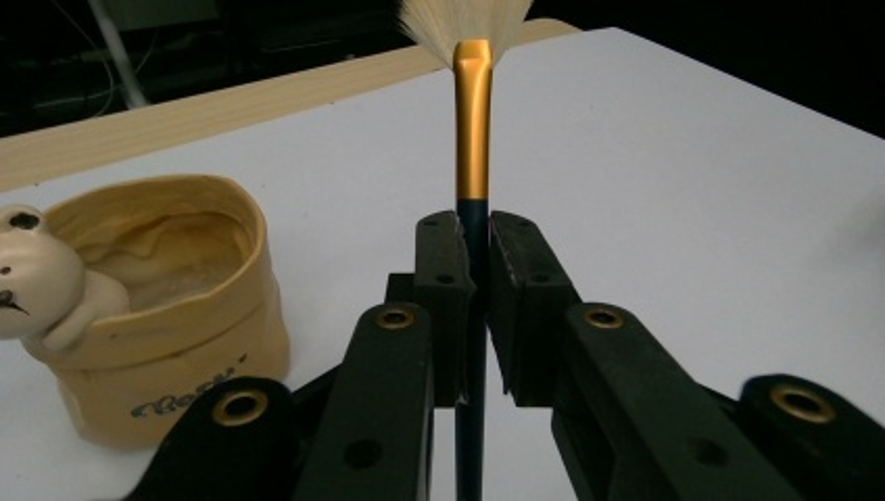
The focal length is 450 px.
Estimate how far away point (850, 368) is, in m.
0.230
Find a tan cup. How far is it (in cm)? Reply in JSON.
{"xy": [163, 232], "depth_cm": 18.1}
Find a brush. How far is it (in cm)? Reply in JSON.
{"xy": [466, 30], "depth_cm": 9.5}
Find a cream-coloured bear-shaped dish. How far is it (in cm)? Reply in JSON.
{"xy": [59, 297], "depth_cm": 11.3}
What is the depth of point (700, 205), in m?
0.316
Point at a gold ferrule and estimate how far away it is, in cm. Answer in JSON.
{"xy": [470, 67], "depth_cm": 9.0}
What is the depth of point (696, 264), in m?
0.273
